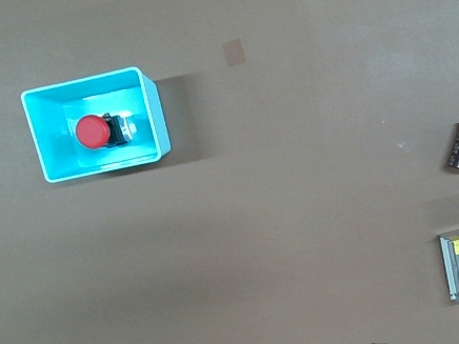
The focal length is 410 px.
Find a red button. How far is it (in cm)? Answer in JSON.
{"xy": [93, 134], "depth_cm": 46.2}
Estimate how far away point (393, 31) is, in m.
0.510
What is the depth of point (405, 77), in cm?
51.9
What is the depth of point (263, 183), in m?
0.546
